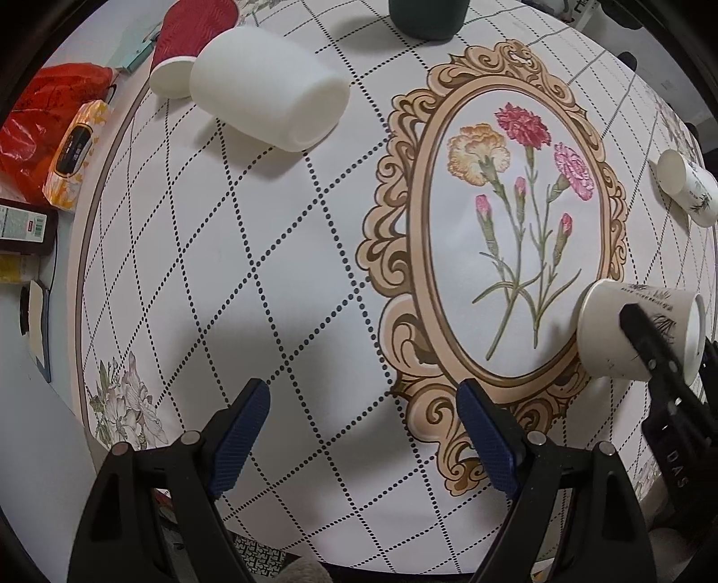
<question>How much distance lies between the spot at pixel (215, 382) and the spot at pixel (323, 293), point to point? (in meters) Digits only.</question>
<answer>0.102</answer>
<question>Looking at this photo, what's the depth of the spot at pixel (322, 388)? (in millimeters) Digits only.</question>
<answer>165</answer>
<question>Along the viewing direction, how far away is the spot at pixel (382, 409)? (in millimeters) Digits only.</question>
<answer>162</answer>
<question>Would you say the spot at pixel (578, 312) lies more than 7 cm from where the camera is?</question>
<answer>Yes</answer>
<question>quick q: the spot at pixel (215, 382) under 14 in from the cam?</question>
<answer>Yes</answer>
